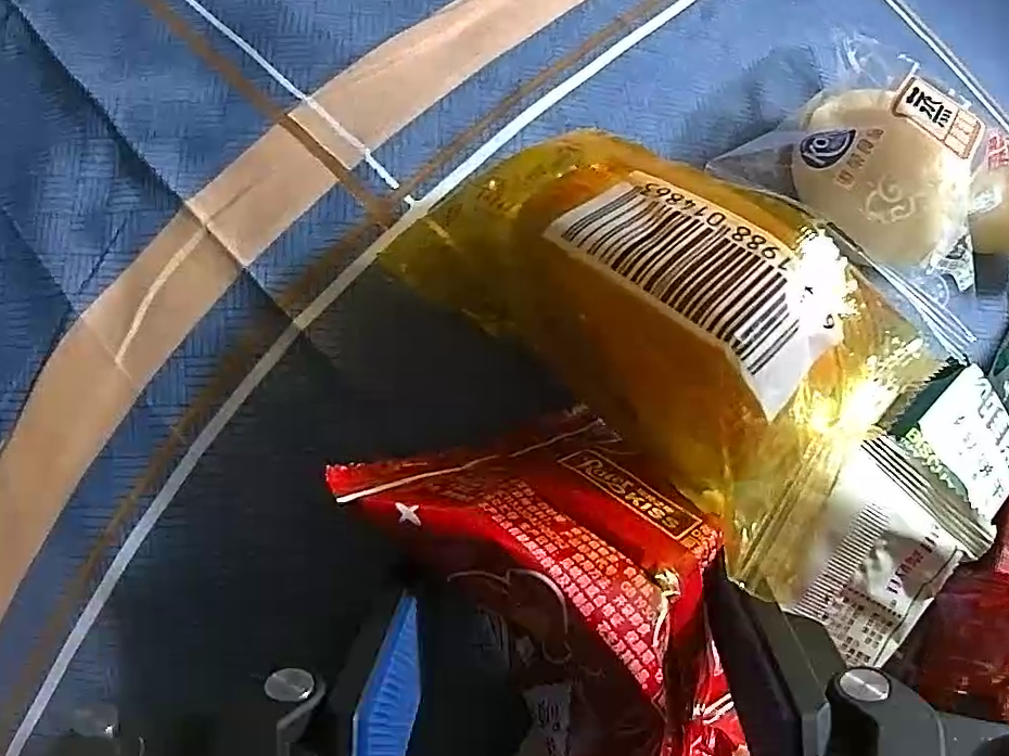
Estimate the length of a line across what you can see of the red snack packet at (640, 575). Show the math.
True size: about 4.3 cm
Edges: (512, 666), (717, 522)
Size in pixels = sqrt((717 - 512)^2 + (666 - 522)^2) = 251 px
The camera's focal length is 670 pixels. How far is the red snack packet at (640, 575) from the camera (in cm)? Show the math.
Distance from the camera = focal length * true size / size in pixels = 670 * 4.3 / 251 = 11.5 cm
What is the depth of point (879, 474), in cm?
13.6
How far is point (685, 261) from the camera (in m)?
0.107
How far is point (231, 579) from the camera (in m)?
0.131
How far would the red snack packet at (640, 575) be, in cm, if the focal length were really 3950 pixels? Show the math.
Distance from the camera = focal length * true size / size in pixels = 3950 * 4.3 / 251 = 67.7 cm
